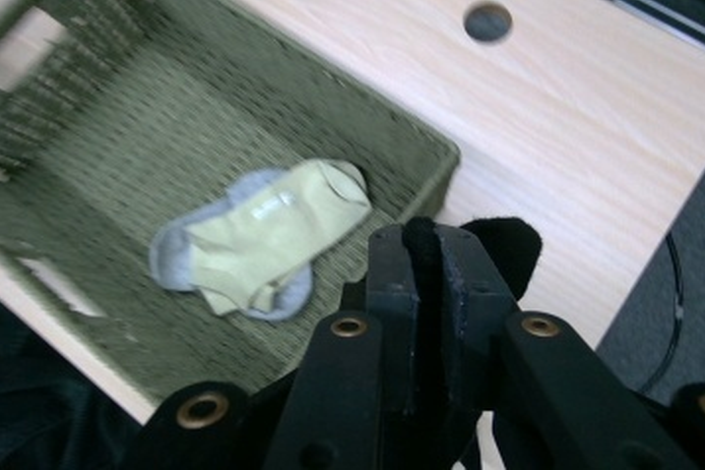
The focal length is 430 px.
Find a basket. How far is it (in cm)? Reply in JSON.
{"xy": [174, 99], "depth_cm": 44.7}
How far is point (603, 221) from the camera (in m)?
0.393
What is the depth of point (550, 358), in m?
0.064
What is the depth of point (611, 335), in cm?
97.8
